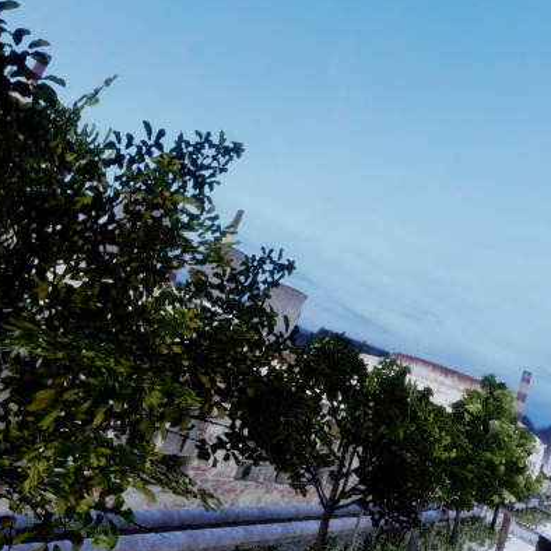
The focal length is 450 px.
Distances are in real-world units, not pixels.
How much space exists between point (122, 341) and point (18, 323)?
2.84ft

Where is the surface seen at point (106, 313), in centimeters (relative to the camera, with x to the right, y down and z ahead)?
(-151, 33, 403)

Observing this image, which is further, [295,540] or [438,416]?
[295,540]

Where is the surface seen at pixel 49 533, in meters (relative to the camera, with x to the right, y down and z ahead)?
(-2.00, 2.26, 4.11)

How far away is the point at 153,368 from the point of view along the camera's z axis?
3.40 m

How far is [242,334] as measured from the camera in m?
4.98

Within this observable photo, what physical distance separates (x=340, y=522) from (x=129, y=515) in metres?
15.9

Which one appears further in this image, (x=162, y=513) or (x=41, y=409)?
(x=162, y=513)

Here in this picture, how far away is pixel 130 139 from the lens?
5517mm

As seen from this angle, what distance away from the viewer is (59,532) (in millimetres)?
9708

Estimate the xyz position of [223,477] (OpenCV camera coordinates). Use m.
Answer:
(-1.96, 7.43, 17.20)

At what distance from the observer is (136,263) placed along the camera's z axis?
3356 millimetres

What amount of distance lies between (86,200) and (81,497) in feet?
11.3

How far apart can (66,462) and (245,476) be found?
15.8 metres

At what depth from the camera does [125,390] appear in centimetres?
270

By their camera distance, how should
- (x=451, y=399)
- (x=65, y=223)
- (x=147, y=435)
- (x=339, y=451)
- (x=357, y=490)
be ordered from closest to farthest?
(x=65, y=223)
(x=147, y=435)
(x=357, y=490)
(x=339, y=451)
(x=451, y=399)

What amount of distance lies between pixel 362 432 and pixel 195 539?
4.93m

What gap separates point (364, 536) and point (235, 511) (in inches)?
425

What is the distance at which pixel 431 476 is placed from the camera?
12.2 metres

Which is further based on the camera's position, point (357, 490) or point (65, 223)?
point (357, 490)

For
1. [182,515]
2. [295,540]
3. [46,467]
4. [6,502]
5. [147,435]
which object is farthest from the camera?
[295,540]

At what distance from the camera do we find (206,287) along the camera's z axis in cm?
695

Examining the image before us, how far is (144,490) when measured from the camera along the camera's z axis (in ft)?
15.6
